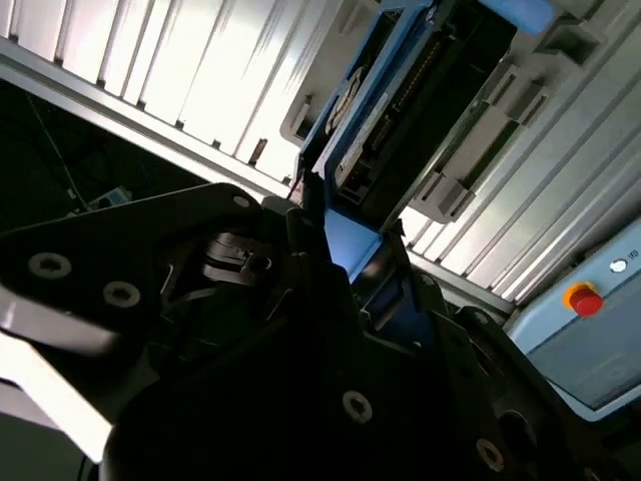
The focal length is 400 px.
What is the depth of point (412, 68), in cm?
12.5
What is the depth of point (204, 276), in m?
0.101
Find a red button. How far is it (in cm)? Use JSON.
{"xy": [586, 301], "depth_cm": 41.8}
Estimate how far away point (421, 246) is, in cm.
45.3
